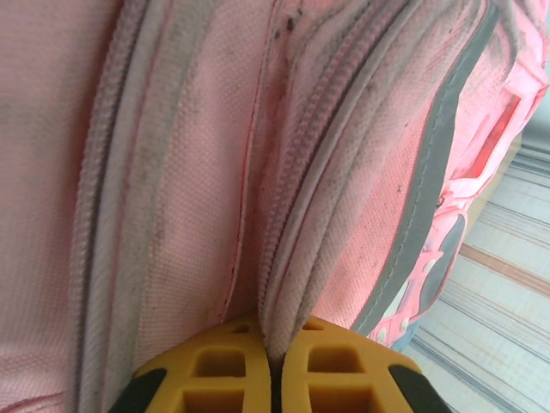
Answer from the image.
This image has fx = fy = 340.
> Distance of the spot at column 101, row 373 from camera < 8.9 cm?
Yes
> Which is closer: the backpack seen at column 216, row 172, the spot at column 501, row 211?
The backpack seen at column 216, row 172
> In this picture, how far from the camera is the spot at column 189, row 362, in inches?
2.6 in
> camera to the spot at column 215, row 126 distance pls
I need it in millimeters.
62 mm
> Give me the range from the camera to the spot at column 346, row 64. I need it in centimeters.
6.3 cm
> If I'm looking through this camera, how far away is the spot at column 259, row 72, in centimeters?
6.5 cm
